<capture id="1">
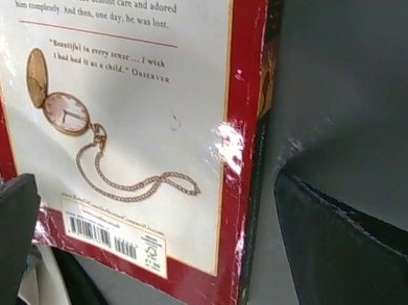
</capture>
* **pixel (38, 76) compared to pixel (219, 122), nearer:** pixel (219, 122)
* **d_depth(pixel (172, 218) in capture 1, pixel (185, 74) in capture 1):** 0.037 meters
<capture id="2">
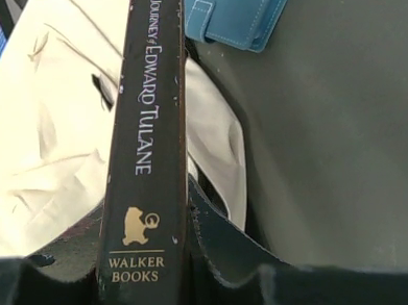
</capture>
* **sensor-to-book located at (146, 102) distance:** 0.089 meters
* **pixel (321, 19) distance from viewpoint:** 0.290 meters
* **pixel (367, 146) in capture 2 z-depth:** 0.270 meters
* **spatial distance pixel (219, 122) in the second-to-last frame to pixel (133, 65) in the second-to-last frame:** 0.037 meters
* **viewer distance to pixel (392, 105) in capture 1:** 0.123 meters
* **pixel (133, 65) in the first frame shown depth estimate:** 0.140 meters
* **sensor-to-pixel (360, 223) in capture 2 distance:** 0.271 meters
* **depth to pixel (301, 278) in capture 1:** 0.128 meters
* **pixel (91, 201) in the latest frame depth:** 0.379 meters
